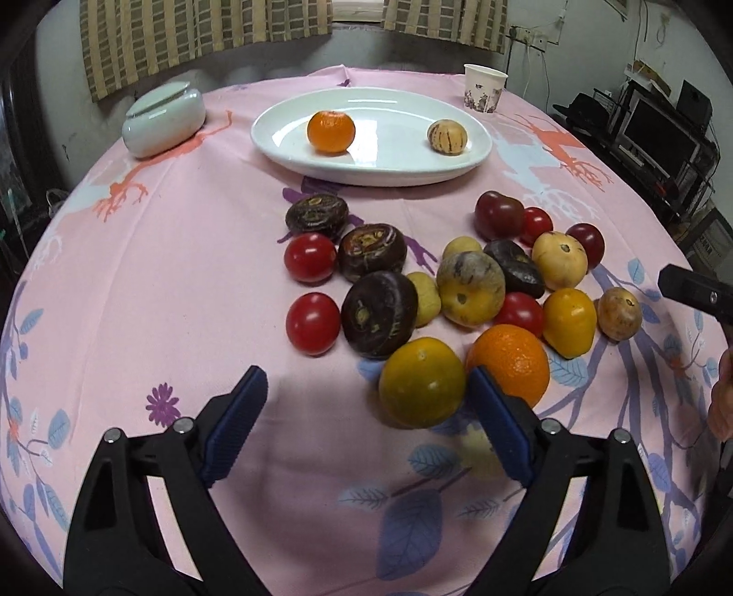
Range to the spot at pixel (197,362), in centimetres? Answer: 13.4 centimetres
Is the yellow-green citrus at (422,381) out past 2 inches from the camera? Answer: yes
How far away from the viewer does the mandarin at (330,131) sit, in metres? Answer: 0.225 metres
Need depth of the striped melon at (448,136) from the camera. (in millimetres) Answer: 242 millimetres
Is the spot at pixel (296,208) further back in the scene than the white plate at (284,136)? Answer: no
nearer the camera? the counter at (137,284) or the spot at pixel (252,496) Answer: the spot at pixel (252,496)
